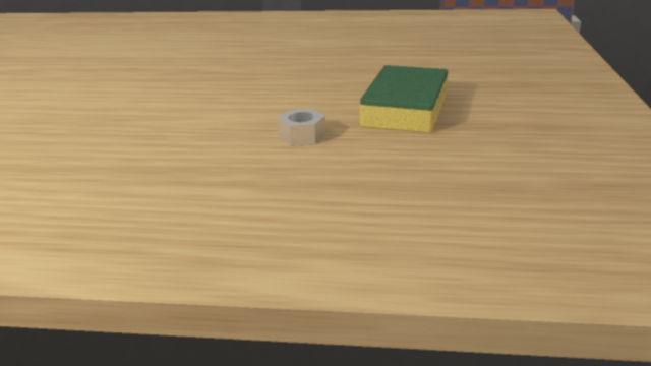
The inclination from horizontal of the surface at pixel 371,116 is 90°.
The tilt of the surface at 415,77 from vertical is 90°.
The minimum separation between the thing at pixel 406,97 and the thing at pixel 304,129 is 0.038 metres.
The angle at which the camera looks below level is 29°.
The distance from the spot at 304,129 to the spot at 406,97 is 0.104 metres.
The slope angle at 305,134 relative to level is 90°.
